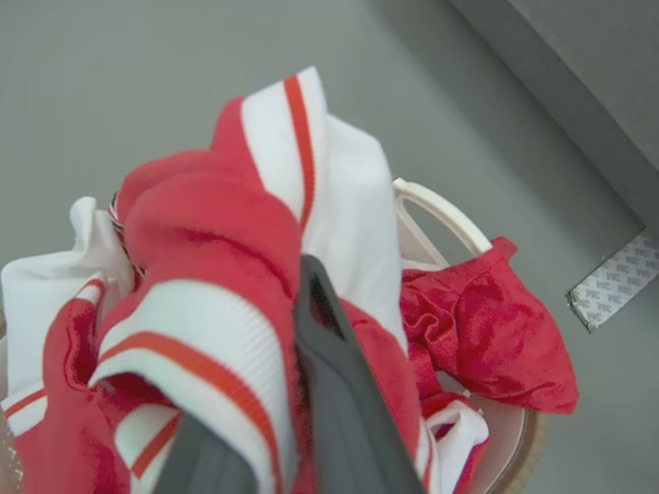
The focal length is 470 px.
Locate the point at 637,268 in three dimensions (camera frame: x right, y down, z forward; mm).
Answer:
(291, 19, 483)

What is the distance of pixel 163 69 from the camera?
1.407 feet

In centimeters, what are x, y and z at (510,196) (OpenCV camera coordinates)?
(17.1, -4.9, 47.1)

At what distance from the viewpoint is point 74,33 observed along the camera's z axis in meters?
0.419

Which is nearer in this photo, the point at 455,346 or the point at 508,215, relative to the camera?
the point at 455,346

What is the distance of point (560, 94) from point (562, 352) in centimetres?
26.0

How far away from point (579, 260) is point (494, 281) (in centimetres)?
25.2

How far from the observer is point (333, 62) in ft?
1.547

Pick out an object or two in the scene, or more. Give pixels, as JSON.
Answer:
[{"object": "jersey", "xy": [196, 250]}]

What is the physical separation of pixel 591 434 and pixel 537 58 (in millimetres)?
323

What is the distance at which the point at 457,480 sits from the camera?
26.6 cm

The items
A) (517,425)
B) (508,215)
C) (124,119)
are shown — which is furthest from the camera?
(508,215)

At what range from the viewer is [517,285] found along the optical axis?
0.265 metres

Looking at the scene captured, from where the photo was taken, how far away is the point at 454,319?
0.897ft

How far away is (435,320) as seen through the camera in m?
0.272

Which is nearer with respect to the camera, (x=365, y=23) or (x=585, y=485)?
(x=585, y=485)

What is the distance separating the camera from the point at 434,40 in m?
0.504

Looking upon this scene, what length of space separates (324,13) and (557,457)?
466 mm
